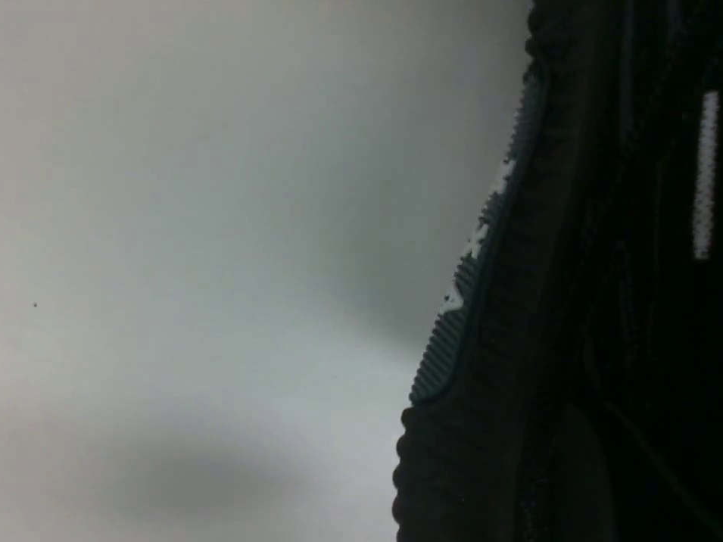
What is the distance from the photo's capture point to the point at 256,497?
0.205 m

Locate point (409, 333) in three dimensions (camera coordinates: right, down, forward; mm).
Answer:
(14, 18, 198)

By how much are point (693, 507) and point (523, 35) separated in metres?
0.130

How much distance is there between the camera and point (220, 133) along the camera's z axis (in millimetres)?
175

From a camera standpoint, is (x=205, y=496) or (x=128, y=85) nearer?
(x=128, y=85)

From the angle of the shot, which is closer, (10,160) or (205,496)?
(10,160)

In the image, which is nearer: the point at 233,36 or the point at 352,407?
the point at 233,36

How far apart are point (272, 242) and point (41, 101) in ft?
0.216

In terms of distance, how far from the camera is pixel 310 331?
0.633ft

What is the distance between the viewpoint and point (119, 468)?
0.640ft

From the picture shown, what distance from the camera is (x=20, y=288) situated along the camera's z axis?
176mm

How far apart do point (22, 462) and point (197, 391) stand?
5.2 centimetres

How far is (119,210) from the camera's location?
17.5 cm

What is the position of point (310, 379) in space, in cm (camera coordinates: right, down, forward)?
(-1.5, 3.1, 19.7)

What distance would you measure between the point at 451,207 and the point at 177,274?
7.7 cm

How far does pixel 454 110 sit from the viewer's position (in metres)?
0.183

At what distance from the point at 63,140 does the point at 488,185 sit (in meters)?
0.111

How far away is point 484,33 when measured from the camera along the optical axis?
0.588 feet

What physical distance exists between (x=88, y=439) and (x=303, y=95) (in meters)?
0.112

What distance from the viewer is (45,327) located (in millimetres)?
180

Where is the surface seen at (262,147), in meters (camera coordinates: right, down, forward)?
(-0.026, -0.032, 0.177)
